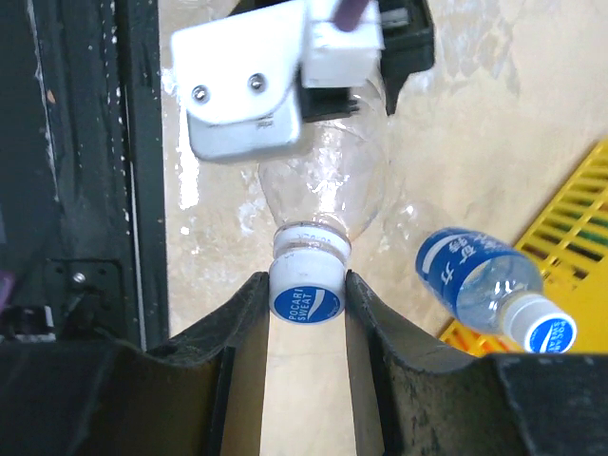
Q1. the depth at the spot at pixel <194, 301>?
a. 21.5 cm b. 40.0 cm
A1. b.

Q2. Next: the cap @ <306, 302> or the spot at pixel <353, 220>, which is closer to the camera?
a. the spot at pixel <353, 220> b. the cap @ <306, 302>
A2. b.

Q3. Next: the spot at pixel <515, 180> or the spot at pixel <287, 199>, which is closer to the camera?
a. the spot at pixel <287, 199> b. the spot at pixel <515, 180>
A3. a.

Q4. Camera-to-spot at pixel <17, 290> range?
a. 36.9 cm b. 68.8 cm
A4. a.

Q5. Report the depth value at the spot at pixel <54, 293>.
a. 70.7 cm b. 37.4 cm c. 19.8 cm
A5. b.

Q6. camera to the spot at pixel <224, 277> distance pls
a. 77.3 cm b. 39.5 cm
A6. b.

